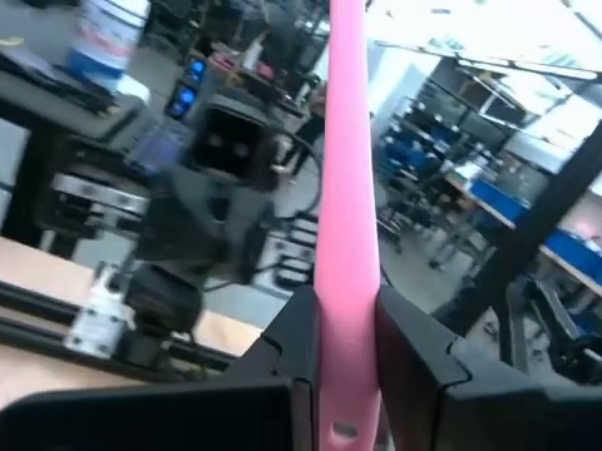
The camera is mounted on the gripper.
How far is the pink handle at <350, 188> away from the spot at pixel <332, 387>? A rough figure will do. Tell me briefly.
That's roughly 5 cm.
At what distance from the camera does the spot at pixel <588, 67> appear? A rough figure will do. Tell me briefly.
It's about 429 cm away.
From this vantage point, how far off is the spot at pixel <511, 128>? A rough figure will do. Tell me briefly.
Its depth is about 471 cm.
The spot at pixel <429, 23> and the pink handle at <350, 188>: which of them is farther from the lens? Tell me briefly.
That's the spot at pixel <429, 23>.
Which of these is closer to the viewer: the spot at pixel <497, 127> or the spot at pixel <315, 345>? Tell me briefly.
Should be the spot at pixel <315, 345>.
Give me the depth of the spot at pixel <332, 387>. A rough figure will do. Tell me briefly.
I'd say 9 cm.
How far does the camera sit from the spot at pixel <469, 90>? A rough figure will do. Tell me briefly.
Looks like 484 cm.
